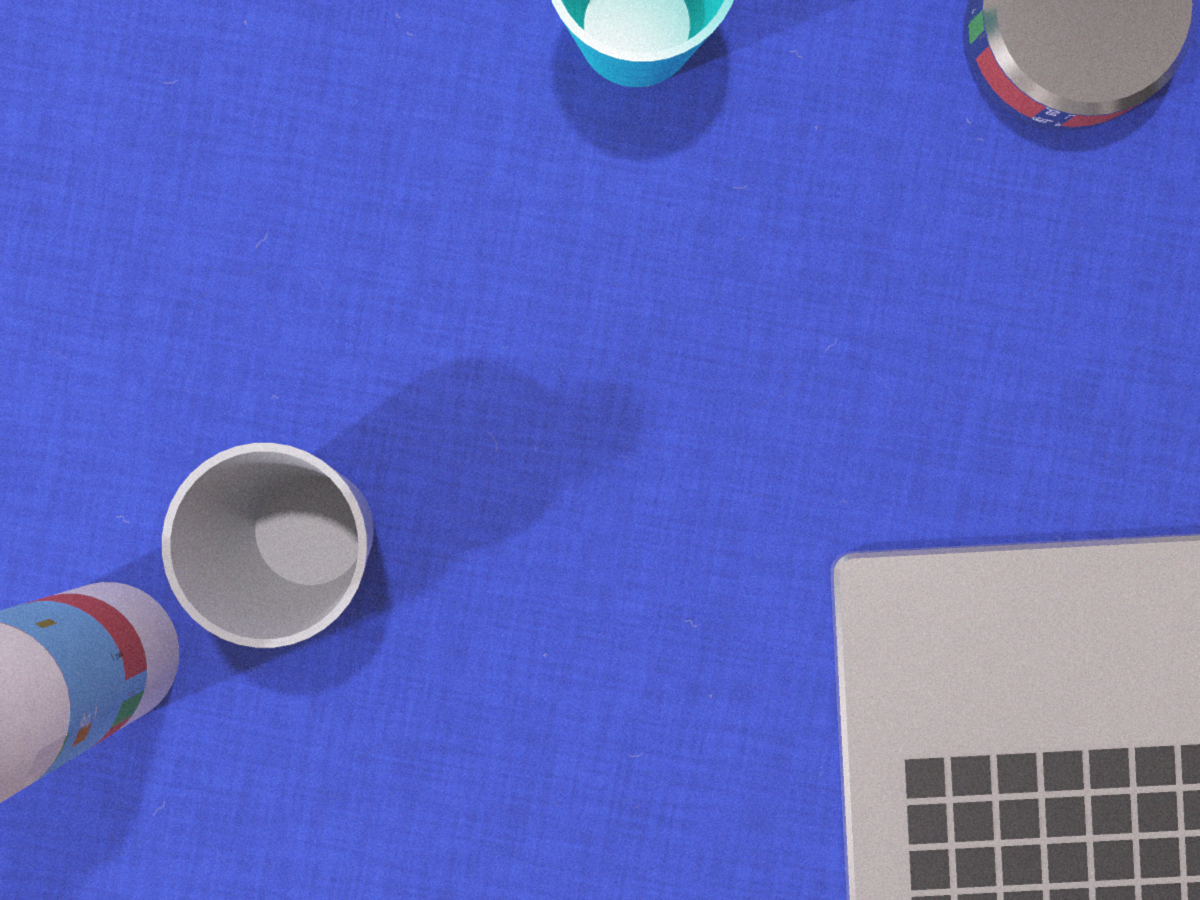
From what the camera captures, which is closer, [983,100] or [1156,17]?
[1156,17]

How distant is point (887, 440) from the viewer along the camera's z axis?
1.821ft

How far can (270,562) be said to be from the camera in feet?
1.810

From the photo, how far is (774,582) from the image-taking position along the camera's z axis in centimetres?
55.6

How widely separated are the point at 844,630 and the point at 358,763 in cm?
21.1

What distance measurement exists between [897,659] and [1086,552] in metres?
0.089

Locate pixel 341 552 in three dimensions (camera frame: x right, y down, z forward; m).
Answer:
(-0.108, 0.043, 0.552)

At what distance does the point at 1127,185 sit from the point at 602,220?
0.724 feet

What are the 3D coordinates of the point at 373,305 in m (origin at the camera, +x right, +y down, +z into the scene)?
(-0.095, -0.061, 0.554)

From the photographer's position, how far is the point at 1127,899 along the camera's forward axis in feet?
1.786

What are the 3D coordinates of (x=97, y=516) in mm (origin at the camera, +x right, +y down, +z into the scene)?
(-211, 28, 555)

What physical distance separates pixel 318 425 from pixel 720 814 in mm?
236

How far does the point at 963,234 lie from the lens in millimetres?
554

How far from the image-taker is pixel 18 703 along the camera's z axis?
411mm

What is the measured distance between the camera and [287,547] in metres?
0.551

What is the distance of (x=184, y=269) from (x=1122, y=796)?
44.7cm

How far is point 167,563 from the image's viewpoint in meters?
0.476

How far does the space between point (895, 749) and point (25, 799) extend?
365 mm

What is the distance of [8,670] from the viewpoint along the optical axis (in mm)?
414
